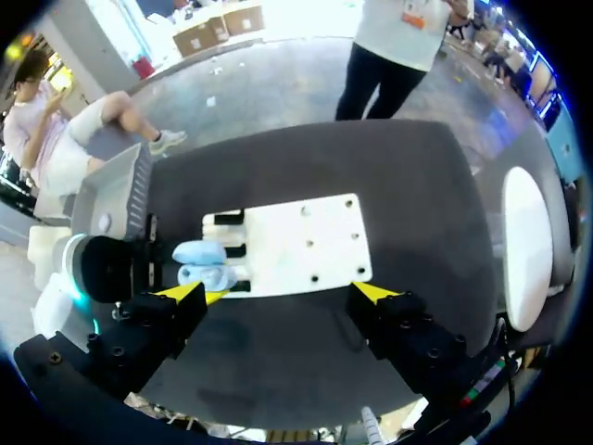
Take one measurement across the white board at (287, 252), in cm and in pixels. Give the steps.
Actual size ~ 15.8 cm
Endpoints: (280, 204), (293, 293)
Size in pixels = sqrt((293 - 280)**2 + (293 - 204)**2) = 90 px
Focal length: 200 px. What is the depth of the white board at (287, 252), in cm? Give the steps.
Depth = focal length * actual size / size in pixels = 200 * 15.8 / 90 = 35.1 cm
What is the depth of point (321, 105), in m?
1.354
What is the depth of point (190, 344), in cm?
29.8
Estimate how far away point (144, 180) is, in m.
0.388
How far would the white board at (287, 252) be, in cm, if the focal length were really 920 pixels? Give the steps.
Depth = focal length * actual size / size in pixels = 920 * 15.8 / 90 = 161.5 cm
